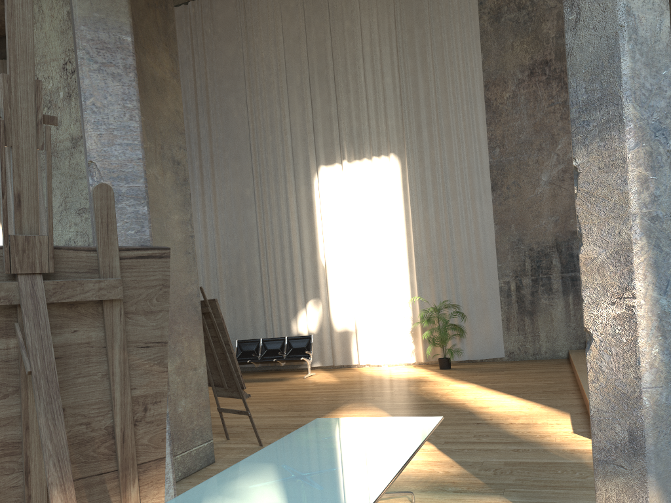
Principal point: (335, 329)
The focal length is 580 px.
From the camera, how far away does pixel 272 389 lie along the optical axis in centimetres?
1024

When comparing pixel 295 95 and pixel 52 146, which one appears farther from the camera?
pixel 295 95

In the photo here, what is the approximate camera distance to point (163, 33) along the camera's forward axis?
16.6 feet

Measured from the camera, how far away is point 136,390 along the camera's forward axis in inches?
57.2

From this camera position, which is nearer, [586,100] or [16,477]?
[16,477]

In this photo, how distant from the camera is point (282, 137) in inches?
501

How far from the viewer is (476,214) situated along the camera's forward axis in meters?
11.4

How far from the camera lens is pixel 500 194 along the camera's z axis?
1141 centimetres

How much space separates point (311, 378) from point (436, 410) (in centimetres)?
460

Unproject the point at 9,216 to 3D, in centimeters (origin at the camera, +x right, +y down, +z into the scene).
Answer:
(-884, -306, 1562)

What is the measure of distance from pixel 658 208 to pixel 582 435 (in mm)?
3254

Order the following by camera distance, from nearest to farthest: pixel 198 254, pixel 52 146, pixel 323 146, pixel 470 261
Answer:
pixel 52 146 < pixel 470 261 < pixel 323 146 < pixel 198 254

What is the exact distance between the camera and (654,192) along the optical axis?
251 cm

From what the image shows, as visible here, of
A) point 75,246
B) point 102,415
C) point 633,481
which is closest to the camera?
point 75,246

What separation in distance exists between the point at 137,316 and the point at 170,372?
3.58 meters

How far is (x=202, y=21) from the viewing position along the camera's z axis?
13237 mm

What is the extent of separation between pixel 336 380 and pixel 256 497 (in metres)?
8.27

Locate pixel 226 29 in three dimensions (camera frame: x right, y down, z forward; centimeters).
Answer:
(-247, -679, 1304)

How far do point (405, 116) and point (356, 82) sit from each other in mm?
1324

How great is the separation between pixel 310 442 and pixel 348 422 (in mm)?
557

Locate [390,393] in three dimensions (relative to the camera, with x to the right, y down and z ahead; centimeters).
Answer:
(83, 96, 868)

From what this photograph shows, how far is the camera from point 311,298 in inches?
501

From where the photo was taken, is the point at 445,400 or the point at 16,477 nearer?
the point at 16,477
